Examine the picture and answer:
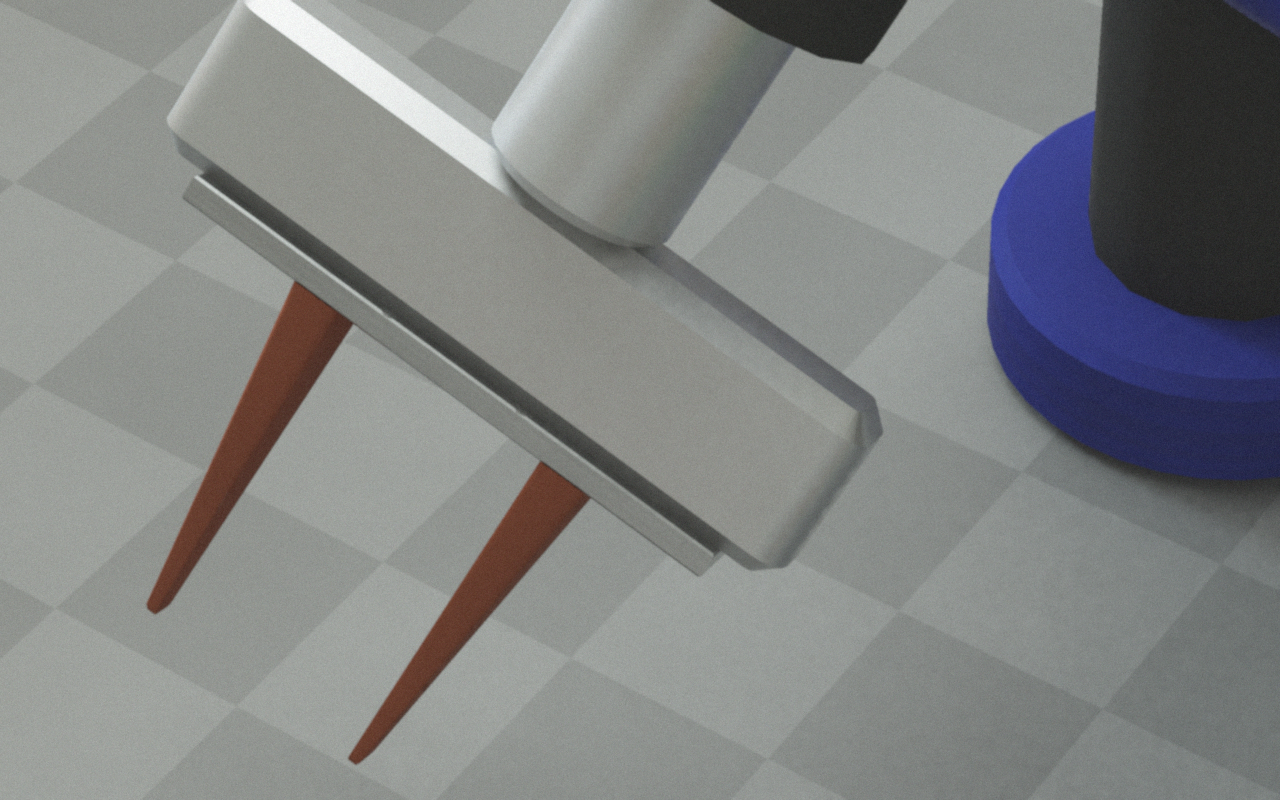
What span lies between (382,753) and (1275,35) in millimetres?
269

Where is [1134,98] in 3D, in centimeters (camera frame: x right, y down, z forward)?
(11.9, -7.3, 98.7)

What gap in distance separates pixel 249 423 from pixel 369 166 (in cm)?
6.3

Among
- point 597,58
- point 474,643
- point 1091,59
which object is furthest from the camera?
point 1091,59

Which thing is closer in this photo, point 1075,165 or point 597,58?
point 597,58

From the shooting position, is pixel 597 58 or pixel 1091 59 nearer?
pixel 597 58

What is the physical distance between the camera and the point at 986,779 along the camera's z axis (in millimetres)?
958

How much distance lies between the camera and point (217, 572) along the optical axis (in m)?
1.012

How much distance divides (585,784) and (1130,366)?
0.568 ft

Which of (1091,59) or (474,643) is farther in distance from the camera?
(1091,59)

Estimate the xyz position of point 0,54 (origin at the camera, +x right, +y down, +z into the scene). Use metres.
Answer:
(-0.182, -0.098, 1.160)

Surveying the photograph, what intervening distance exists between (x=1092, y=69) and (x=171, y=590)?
379 mm

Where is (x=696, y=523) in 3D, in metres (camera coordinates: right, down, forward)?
(0.011, 0.025, 0.826)

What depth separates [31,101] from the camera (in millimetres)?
1145

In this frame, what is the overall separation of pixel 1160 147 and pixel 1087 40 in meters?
0.169

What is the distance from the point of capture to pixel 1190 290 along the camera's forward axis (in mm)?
1013

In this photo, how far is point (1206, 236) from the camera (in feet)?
3.281

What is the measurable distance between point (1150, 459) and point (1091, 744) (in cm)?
9.0

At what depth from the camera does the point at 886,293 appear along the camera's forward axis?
1.079 m

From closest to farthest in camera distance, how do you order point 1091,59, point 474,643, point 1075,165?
point 474,643 → point 1075,165 → point 1091,59

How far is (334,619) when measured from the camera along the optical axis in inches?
39.35

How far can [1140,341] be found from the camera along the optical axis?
101.3cm

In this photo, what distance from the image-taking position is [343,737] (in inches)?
38.27
